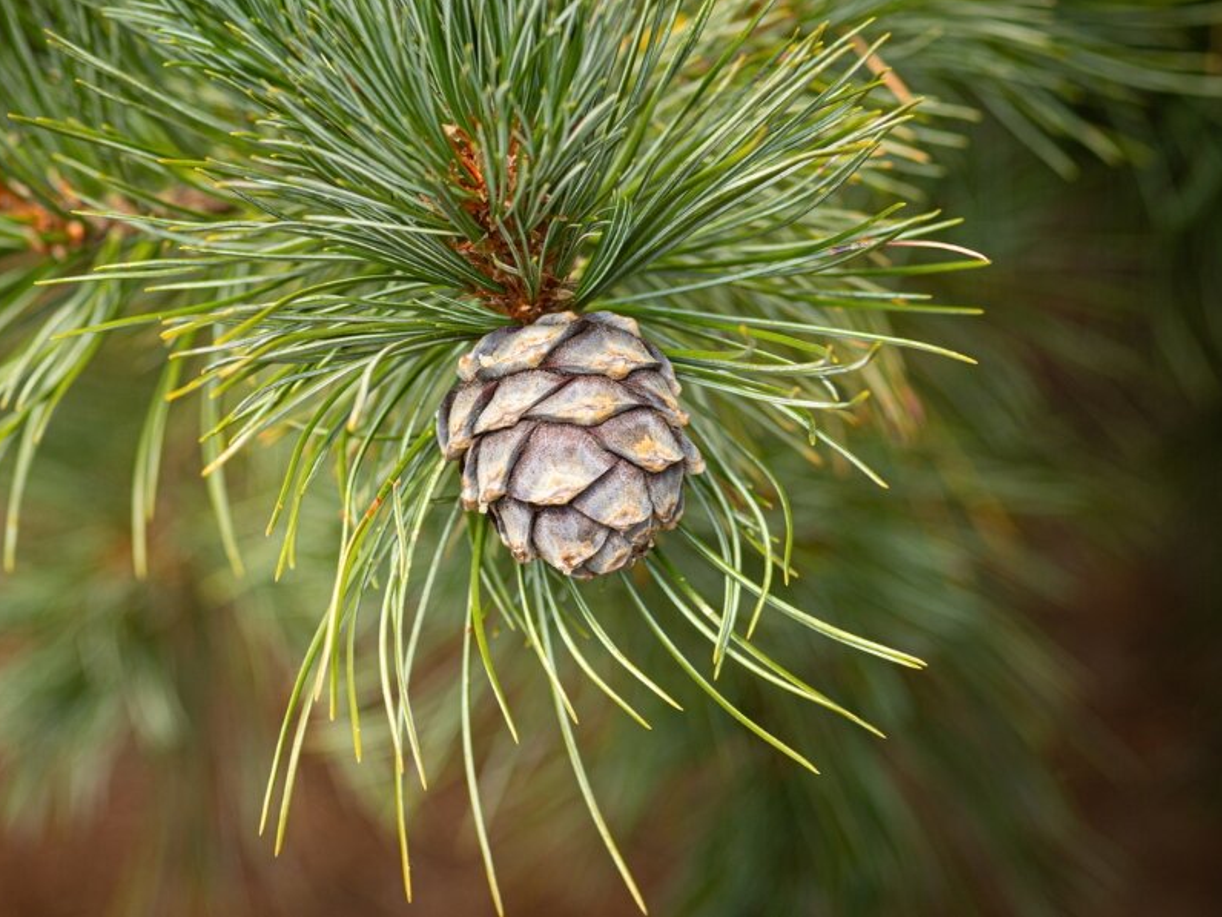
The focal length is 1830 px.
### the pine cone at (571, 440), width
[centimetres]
5.4 centimetres wide.

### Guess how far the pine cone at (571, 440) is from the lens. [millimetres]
Close to 409 millimetres.

